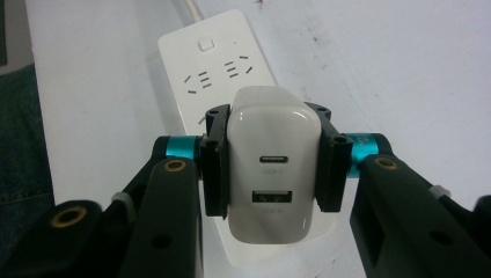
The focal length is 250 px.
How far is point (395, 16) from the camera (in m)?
0.251
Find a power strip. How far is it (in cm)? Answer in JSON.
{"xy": [215, 65], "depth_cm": 22.3}
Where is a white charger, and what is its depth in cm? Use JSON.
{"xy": [273, 129], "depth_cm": 9.0}
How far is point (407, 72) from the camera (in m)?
0.236
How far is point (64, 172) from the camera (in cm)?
24.3
